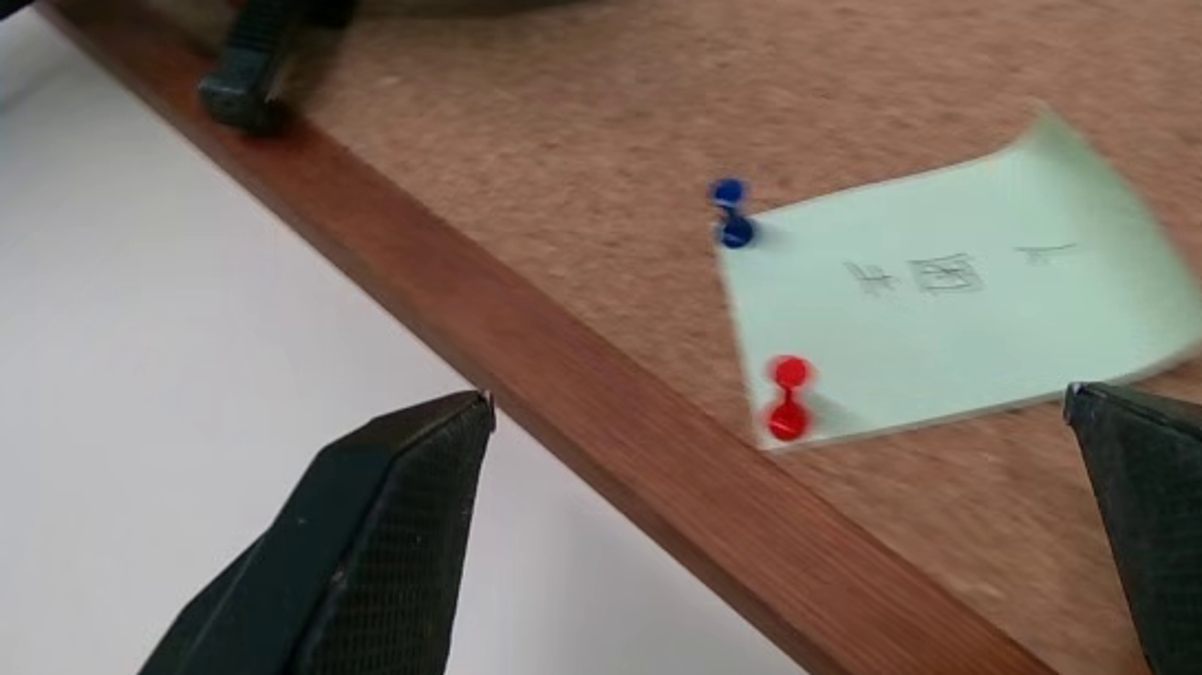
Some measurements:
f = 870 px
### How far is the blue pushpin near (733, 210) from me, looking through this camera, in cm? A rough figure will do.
roughly 16 centimeters

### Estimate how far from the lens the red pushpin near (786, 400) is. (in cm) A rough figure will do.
roughly 14 centimeters

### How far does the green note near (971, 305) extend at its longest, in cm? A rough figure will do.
roughly 8 centimeters

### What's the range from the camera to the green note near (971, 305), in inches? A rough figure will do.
roughly 6 inches

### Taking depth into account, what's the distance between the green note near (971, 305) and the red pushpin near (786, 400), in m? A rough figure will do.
roughly 0.04 meters

